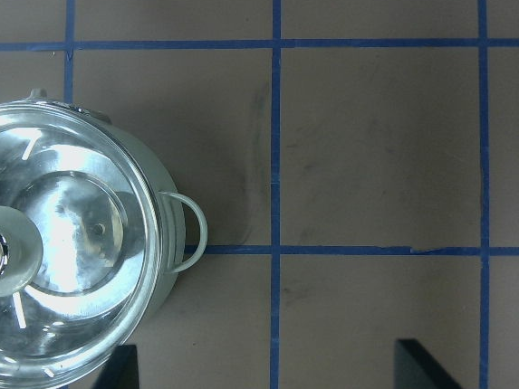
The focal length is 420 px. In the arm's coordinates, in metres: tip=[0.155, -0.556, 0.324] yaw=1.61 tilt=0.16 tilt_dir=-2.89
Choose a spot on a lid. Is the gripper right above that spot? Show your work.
Lid: pixel (34, 156)
Spot straight below the gripper: (253, 265)
Offset right in the picture ≈ -0.221 m
Offset up in the picture ≈ 0.122 m
Picture right, in the arm's axes = (cos(yaw), sin(yaw)) = (cos(1.61), sin(1.61)) = (-0.039, 0.999)
Picture up, in the arm's axes = (-sin(yaw), cos(yaw)) = (-0.999, -0.039)
Move = offset right × picture right + offset up × picture up = -0.221 × (-0.039, 0.999) + 0.122 × (-0.999, -0.039) = (-0.113, -0.226) m
Goal = tip + move = (0.155, -0.556) + (-0.113, -0.226) = (0.042, -0.782) m
Distance to move = √((-0.113)² + (-0.226)²) = 0.253 m
Lined up (within 0.02 m)? 0.253 ≥ 0.02, so no
